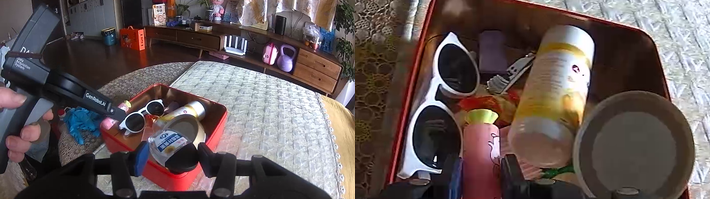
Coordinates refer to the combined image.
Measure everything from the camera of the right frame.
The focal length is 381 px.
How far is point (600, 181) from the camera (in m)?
0.21
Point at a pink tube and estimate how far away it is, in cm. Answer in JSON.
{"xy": [478, 140], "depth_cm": 15.0}
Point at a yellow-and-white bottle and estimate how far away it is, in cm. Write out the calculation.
Pixel: (555, 90)
Endpoints: (523, 87), (585, 106)
Size in pixels = √((585 − 523)² + (106 − 87)²) = 65 px
Actual size ≈ 4.3 cm
Depth = focal length × actual size / size in pixels = 381 × 4.3 / 65 = 25.2 cm
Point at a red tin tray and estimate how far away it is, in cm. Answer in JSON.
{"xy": [433, 19], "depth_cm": 26.9}
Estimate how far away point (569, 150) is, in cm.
22.8
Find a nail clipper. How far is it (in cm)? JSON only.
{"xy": [510, 72], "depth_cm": 29.5}
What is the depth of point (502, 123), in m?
0.26
